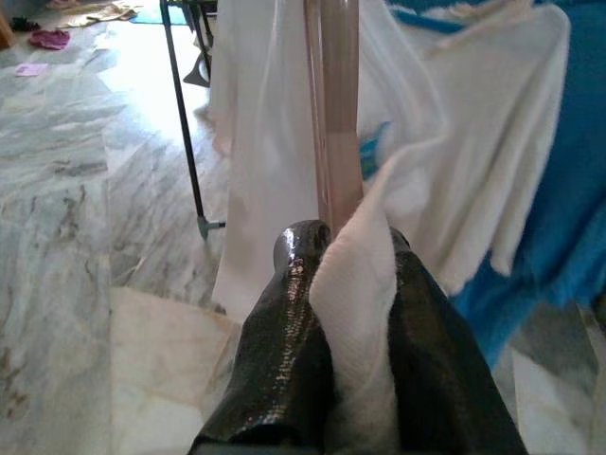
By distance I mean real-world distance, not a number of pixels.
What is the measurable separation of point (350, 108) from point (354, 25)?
0.018 metres

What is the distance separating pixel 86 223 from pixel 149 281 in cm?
30.5

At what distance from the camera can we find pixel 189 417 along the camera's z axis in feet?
2.433

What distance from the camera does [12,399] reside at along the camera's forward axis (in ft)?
2.510

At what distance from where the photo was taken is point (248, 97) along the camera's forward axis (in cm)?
47.4

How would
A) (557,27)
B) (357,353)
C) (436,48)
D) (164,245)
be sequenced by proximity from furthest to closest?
(164,245) → (436,48) → (557,27) → (357,353)

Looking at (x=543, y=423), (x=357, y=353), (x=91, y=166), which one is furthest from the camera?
(x=91, y=166)

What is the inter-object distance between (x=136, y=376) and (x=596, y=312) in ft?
3.486

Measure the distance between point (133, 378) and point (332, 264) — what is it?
2.872 feet

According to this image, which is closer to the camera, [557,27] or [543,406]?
[557,27]

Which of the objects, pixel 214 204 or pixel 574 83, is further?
pixel 214 204

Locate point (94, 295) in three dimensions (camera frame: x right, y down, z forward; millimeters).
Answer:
(-509, 175, 925)

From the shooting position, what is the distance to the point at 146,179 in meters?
1.214

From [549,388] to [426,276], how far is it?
96.9cm

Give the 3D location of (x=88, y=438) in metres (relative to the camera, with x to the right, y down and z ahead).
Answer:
(-0.405, 0.406, 0.717)

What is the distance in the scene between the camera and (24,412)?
2.456 ft

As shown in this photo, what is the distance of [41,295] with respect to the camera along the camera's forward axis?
36.39 inches

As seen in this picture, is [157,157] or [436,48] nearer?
[436,48]

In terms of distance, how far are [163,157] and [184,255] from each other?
447 millimetres

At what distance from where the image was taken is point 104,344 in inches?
33.15

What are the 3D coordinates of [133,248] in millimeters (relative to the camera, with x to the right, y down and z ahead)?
(-457, 68, 1022)

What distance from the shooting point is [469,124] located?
1.143 ft

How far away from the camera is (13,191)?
1176 mm
